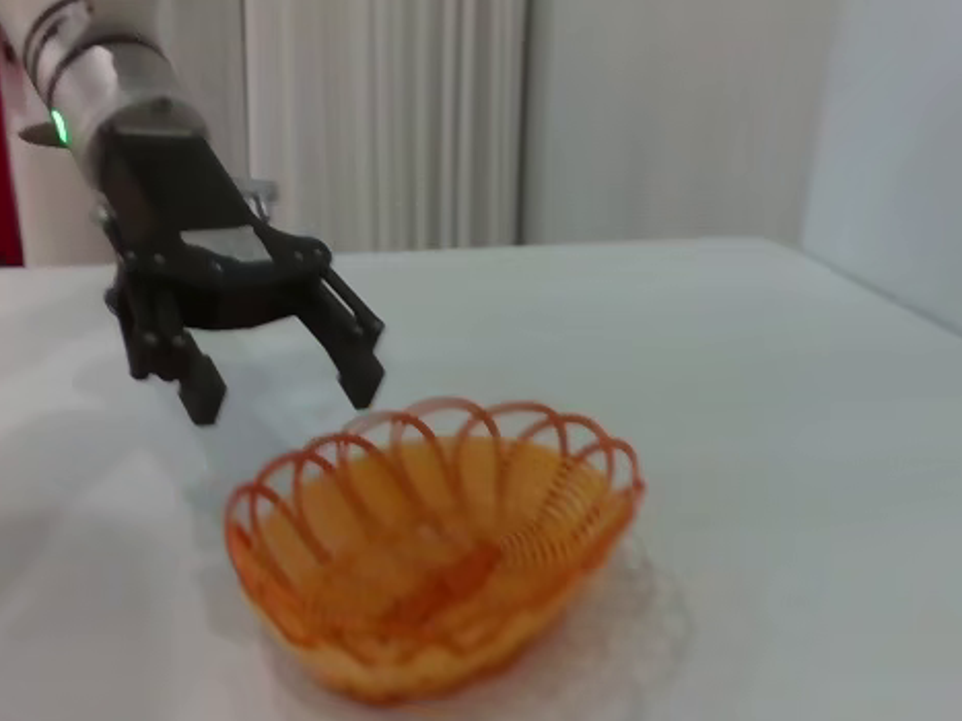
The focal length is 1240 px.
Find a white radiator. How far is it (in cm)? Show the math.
Location: (386, 31)
Opposite edges: (248, 79), (522, 79)
Size in the image = 522 - 248 = 274 px
Actual size ≈ 36.6 cm
Depth = focal length * actual size / size in the image = 1240 * 36.6 / 274 = 165.6 cm
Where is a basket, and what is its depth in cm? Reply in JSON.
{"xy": [415, 546], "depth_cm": 47.7}
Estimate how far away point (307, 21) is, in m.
1.597
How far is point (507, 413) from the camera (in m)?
0.601
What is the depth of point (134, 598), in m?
0.459
